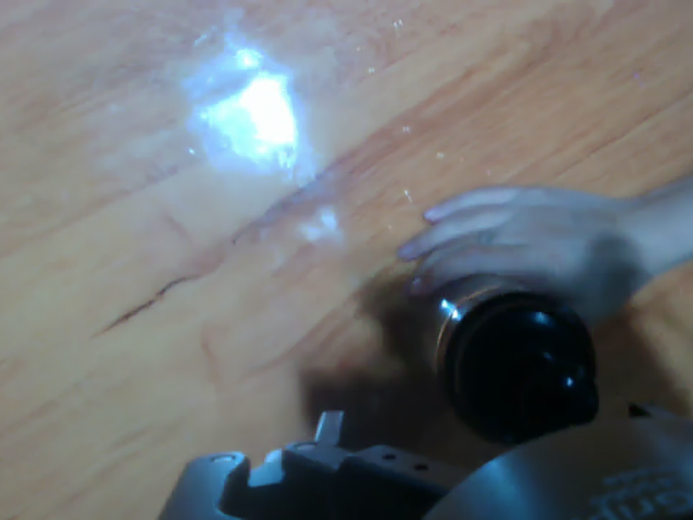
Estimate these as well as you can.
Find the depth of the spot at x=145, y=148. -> Roughly 14.1 inches
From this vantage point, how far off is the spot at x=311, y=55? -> Roughly 14.2 inches
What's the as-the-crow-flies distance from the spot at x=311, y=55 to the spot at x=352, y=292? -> Roughly 5.2 inches
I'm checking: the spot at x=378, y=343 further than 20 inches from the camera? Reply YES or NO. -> NO
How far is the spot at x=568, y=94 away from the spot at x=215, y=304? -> Roughly 9.2 inches
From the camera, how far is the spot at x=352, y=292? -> Roughly 14.7 inches
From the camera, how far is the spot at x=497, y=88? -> Roughly 14.5 inches
